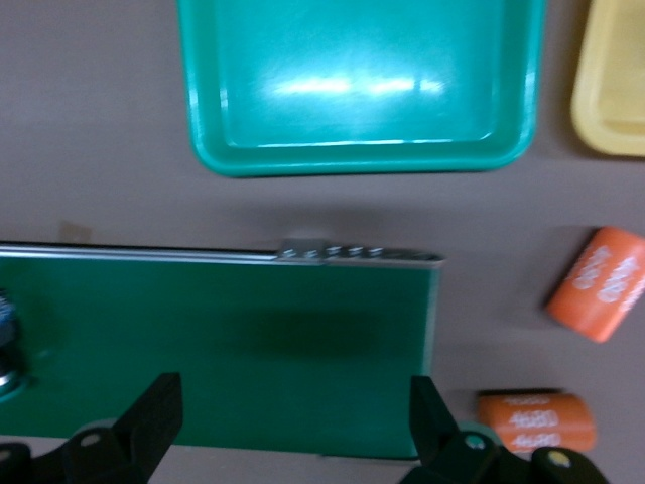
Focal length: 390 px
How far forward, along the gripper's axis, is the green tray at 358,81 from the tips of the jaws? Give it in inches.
6.0 inches

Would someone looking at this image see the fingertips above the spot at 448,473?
yes

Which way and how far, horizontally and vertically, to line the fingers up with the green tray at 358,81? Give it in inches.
right 1.5 inches, up 6.6 inches

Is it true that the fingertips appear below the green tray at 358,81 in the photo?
yes

